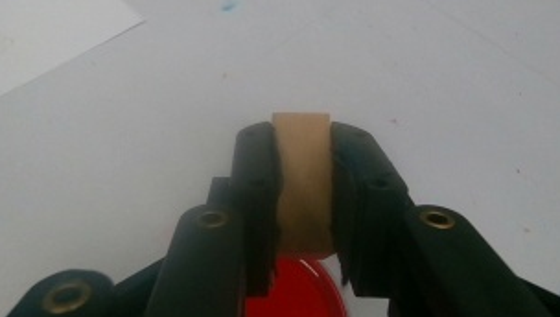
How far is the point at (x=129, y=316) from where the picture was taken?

The camera is separated from the point at (x=129, y=316) by 64mm.

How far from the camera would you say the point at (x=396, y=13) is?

The distance between the lens and the point at (x=396, y=13) is 281mm.

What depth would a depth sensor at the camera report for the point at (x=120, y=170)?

The distance from the camera to the point at (x=120, y=170) is 193mm.

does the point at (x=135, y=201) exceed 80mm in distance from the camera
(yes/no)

Yes

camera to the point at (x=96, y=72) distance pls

From where the picture was taken, the point at (x=96, y=72) is about 219mm away.

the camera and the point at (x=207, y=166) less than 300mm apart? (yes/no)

Yes

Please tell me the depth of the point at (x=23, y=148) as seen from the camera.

Relative to the camera, the point at (x=23, y=148) sits at a depth of 191mm.

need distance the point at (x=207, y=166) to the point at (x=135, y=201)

Measured in 3D, the distance from the point at (x=207, y=166) to the point at (x=135, y=201) is 38mm.

